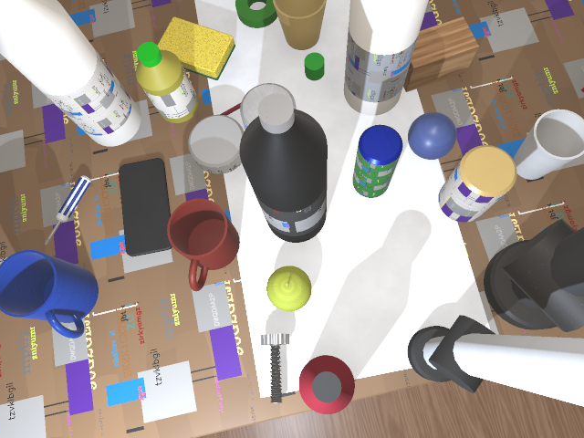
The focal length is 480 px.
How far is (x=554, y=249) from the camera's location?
52.4cm

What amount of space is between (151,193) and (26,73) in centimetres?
22.9

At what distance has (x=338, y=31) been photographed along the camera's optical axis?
78.0 cm

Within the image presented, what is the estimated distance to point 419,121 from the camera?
667 millimetres

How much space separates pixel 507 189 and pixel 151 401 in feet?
1.732

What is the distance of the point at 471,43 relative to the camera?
68.3cm

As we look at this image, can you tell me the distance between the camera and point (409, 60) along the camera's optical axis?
2.068ft

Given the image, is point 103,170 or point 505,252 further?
point 103,170

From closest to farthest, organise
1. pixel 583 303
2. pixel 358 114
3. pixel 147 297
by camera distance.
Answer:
pixel 583 303 < pixel 147 297 < pixel 358 114

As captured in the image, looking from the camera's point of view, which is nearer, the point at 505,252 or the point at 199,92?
the point at 505,252

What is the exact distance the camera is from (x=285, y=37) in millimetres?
784

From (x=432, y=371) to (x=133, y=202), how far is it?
477 millimetres

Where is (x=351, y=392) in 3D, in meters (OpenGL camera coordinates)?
(0.066, -0.191, -0.530)

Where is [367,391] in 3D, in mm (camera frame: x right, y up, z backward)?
(98, -225, -631)

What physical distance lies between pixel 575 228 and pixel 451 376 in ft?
1.087

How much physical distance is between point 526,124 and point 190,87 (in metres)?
0.500

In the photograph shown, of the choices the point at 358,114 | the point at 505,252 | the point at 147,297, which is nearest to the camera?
the point at 505,252

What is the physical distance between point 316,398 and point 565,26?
679mm

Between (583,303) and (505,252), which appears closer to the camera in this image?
(583,303)

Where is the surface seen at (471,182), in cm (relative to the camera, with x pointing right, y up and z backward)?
(21.1, 4.4, -57.1)

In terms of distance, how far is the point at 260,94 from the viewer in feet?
2.081

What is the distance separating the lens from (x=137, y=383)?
0.651 meters

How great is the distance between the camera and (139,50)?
24.83 inches
